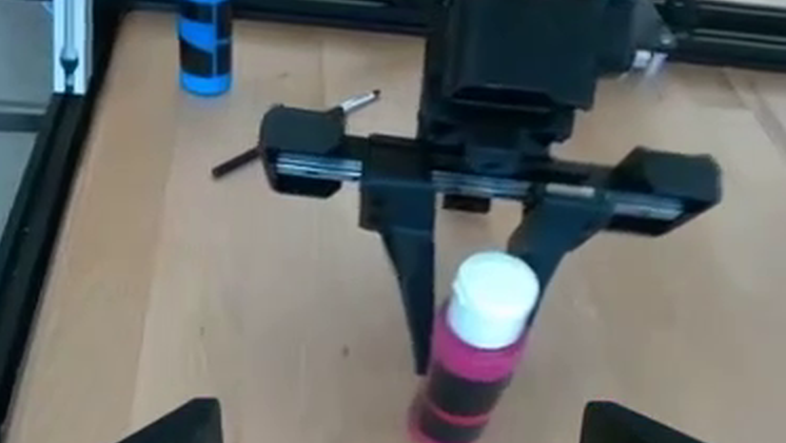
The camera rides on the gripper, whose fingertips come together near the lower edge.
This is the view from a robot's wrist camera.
Query: how much to nudge the hand left or right for the white cap at (496, 290)
Result: Right by 1.5 inches.
Query: Are my fingertips within 6 inches of the bottle at (481, 328)? (Y/N)
Result: Y.
Query: Along the approach direction, how far must the gripper still advance to reach the white cap at (496, 290)?
Result: 4.6 inches.
